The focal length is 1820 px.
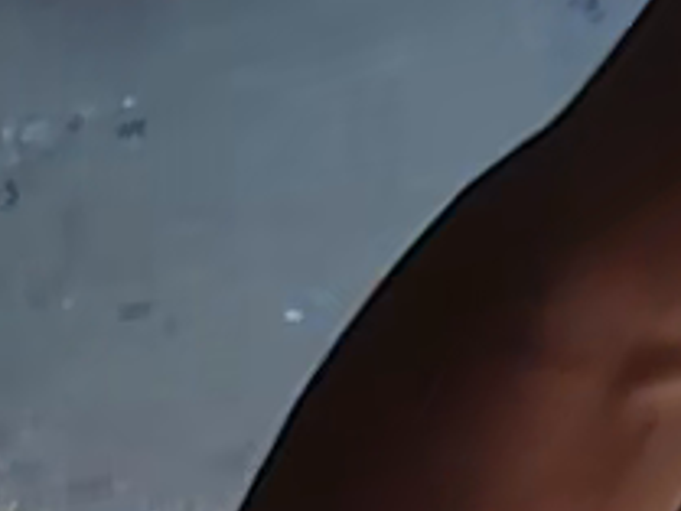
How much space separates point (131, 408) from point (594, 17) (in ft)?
1.205

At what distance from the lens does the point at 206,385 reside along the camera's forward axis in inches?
35.32

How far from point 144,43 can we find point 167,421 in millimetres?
211

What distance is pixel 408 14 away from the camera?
3.417ft

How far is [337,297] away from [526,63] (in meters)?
0.196

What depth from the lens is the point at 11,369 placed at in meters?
0.884

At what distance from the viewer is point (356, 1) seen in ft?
3.390

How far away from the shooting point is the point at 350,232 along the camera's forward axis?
0.959 meters

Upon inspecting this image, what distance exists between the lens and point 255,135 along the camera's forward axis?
3.198 feet

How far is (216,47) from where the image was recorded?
0.985 metres

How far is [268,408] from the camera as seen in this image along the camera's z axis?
0.894m

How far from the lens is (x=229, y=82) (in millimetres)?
979

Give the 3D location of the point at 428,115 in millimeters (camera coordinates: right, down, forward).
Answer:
(47, -75, 1004)

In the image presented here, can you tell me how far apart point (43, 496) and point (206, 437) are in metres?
0.085

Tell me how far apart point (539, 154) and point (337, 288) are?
0.540 meters

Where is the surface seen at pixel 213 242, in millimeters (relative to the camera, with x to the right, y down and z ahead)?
(-65, -7, 938)

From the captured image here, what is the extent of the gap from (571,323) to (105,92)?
0.601 m

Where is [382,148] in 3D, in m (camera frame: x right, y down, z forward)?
(0.022, -0.057, 0.989)
